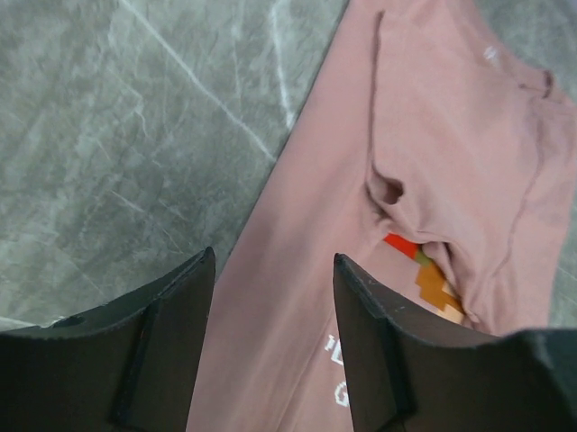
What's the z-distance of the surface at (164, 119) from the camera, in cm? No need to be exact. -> 18 centimetres.
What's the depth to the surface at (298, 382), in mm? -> Roughly 195 millimetres.
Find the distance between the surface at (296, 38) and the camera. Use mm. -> About 228 millimetres.
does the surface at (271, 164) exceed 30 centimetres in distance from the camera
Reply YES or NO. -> NO.
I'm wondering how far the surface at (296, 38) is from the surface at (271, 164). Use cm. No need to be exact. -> Just about 9 centimetres.
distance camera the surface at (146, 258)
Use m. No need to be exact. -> Close to 0.17 metres.
